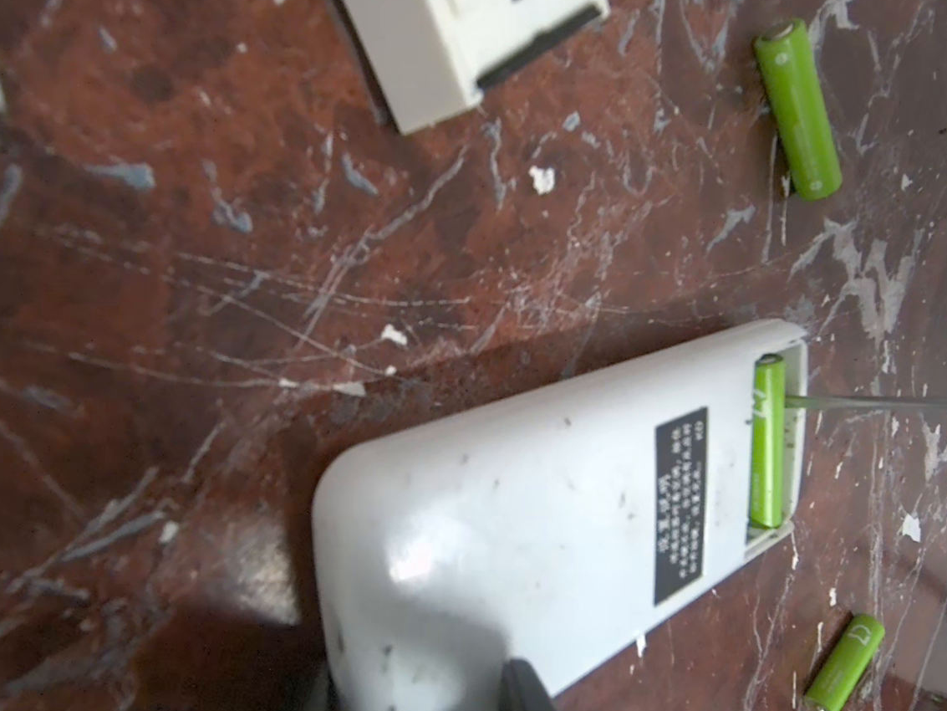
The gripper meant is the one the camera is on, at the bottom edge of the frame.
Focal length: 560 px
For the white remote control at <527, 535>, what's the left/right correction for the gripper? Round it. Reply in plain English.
0.02 m right, more or less.

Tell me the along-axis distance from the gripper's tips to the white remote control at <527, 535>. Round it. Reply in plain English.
Roughly 0.01 m.

